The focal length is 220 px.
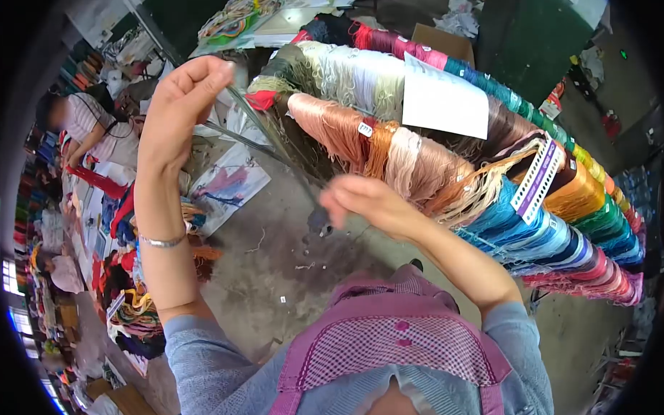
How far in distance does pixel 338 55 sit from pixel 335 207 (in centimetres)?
41.3

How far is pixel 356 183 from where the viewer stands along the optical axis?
296 mm

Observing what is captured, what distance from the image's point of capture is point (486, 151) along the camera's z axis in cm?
49.2

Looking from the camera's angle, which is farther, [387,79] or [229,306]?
[229,306]

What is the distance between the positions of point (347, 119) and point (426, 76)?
0.22 meters

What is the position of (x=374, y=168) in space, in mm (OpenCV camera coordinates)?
(107, -98, 549)

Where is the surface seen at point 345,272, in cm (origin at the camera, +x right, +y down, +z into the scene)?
(8.0, 39.2, 131.3)

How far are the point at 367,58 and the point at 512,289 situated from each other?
1.874ft

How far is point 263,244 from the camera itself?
140.3 cm

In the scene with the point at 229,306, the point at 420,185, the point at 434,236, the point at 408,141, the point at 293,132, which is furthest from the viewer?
the point at 229,306

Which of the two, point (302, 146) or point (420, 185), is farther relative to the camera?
point (302, 146)

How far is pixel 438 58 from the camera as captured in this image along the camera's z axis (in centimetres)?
50.3

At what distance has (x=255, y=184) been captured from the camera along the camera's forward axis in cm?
151.5

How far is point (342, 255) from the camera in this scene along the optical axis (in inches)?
52.96

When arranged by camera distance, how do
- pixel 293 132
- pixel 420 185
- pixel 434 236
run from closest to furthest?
1. pixel 434 236
2. pixel 420 185
3. pixel 293 132

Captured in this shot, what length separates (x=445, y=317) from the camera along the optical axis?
236 mm

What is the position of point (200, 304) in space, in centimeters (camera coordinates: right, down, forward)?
(-20.6, 15.2, 28.2)

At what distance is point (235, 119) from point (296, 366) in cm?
189.5

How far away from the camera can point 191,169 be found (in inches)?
67.13

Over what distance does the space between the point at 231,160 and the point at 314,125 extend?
51.53 inches

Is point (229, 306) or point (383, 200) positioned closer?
point (383, 200)

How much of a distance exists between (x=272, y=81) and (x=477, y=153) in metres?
0.58

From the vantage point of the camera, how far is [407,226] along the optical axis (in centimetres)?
27.5
